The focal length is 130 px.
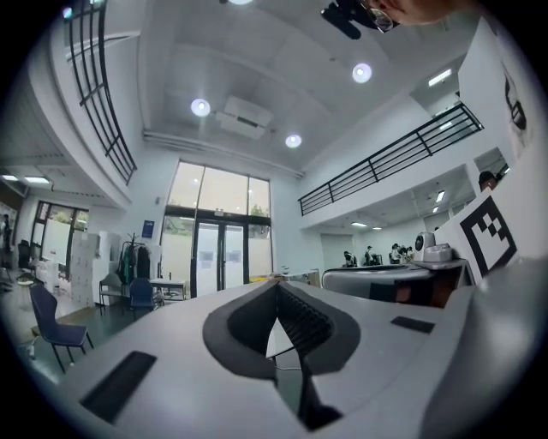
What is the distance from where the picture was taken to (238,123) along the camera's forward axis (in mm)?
3475

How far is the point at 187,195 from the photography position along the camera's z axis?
3547 mm

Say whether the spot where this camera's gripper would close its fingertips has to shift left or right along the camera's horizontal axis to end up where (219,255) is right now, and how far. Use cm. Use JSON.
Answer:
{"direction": "left", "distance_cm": 175.2}

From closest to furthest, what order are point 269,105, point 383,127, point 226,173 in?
point 383,127
point 269,105
point 226,173

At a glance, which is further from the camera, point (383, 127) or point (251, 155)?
point (251, 155)

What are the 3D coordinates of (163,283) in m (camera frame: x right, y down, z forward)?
(-2.276, 1.342, 1.958)

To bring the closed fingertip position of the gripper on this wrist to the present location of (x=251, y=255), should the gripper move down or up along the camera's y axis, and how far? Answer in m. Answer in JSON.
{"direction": "down", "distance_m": 1.253}

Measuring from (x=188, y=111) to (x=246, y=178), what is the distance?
317.3cm

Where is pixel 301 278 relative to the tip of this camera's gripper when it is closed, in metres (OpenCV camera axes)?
(0.905, 2.124, 4.204)

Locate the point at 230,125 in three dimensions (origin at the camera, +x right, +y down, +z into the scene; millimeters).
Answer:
(-1468, -2965, 3535)

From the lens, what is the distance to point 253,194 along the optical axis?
490.0cm

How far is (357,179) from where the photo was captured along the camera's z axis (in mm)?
3413

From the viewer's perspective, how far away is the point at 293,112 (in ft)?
12.138

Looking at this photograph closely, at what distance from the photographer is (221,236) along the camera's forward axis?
12.817 ft

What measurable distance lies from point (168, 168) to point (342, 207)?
5564 mm

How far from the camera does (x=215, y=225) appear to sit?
12.790ft

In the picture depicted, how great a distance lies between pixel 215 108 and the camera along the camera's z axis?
3.203 meters

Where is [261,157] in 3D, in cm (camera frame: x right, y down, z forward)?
(-59.0, -241.9, 490.9)

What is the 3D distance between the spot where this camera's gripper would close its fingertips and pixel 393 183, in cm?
375.1

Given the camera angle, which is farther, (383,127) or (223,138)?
(223,138)

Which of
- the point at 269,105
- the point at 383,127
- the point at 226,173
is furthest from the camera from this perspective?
the point at 226,173

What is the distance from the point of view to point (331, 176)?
14.092ft

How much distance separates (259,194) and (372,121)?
4.858 meters

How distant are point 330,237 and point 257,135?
18.252ft

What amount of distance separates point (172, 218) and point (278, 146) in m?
4.716

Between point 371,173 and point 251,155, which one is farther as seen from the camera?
point 251,155

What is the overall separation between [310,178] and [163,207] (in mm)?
5354
